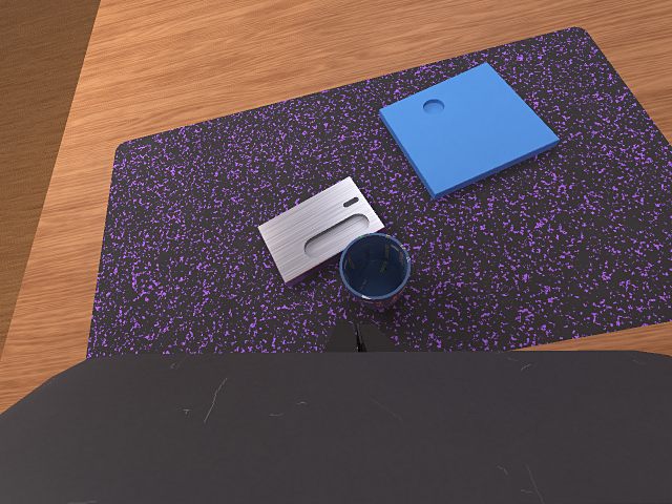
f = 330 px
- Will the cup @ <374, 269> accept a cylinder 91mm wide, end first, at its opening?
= No
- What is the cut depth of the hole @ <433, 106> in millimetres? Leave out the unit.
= 5
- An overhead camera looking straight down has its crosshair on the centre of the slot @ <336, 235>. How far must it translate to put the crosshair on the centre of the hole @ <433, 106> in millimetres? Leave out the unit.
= 161
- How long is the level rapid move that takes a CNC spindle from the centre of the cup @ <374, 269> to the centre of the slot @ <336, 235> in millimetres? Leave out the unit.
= 51
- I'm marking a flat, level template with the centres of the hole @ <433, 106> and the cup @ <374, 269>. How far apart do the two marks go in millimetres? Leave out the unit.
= 182
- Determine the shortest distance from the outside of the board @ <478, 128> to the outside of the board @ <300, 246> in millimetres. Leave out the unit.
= 52
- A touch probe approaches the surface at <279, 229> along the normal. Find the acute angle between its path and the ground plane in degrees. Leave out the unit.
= 90
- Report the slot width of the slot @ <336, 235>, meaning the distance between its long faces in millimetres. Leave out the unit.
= 20
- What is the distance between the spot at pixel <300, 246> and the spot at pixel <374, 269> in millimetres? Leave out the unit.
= 65
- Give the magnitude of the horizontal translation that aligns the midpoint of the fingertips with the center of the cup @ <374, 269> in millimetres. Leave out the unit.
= 58
